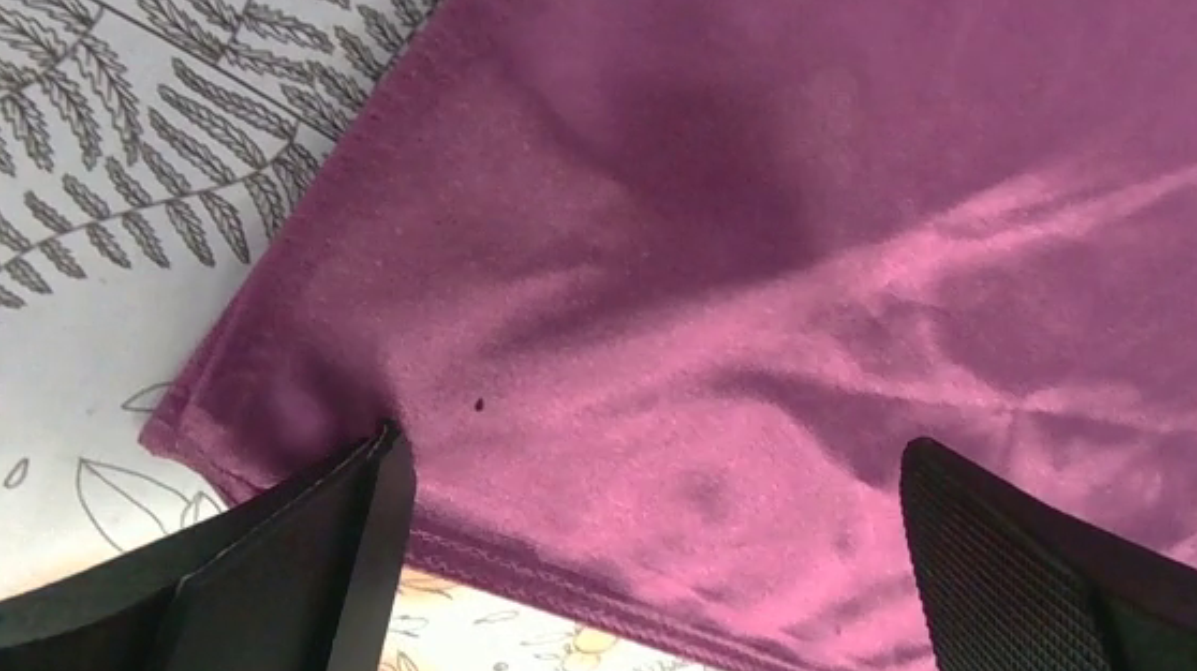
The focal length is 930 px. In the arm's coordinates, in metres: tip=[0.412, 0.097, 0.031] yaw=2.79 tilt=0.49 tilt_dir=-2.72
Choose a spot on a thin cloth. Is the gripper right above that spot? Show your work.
Thin cloth: at (989, 127)
Where the gripper would land: (621, 399)
Error right in the picture ≈ 0.068 m
Error up in the picture ≈ 0.042 m
Picture right, in the arm's axes = (cos(yaw), sin(yaw)) = (cos(2.79), sin(2.79)) = (-0.939, 0.344)
Picture up, in the arm's axes = (-sin(yaw), cos(yaw)) = (-0.344, -0.939)
Move = error right × picture right + error up × picture up = 0.068 × (-0.939, 0.344) + 0.042 × (-0.344, -0.939) = (-0.078, -0.016) m
Goal = tip + move = (0.412, 0.097) + (-0.078, -0.016) = (0.334, 0.081) m
Length of the move = √((-0.078)² + (-0.016)²) = 0.080 m
Lined up (within 0.02 m)? 0.080 ≥ 0.02, so no
